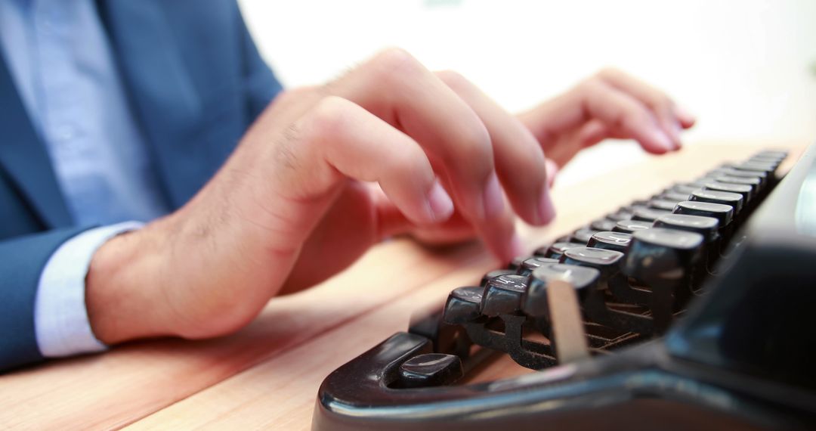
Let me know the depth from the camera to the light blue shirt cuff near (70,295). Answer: 32.9 cm
